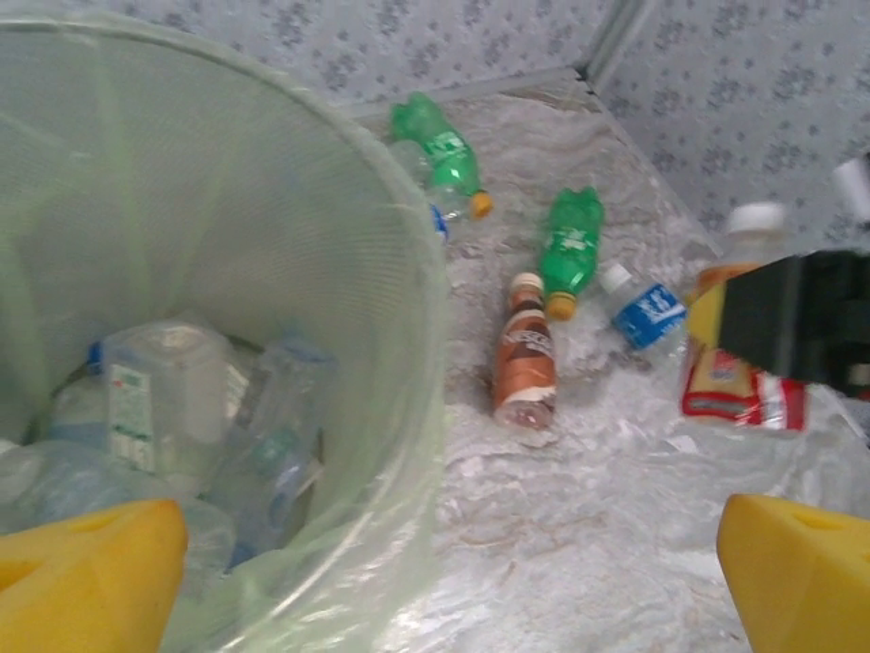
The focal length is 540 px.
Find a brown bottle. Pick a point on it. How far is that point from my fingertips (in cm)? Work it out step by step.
Where the fingertips would meet: pixel (449, 528), depth ≈ 9.3 cm
Brown bottle: pixel (524, 384), depth ≈ 46.1 cm
Forward = object depth - fingertip depth = 46.1 - 9.3 = 36.8 cm
Right of the fingertips ≈ 7.0 cm
Down from the fingertips ≈ 1.4 cm
Straight-line distance = √(forward² + right² + down²) = √(36.8² + 7.0² + 1.4²) = 37.5 cm
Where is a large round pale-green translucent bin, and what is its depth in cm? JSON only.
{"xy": [177, 177], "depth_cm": 29.8}
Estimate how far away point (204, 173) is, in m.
0.294
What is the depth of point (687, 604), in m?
0.474
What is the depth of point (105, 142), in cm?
27.0
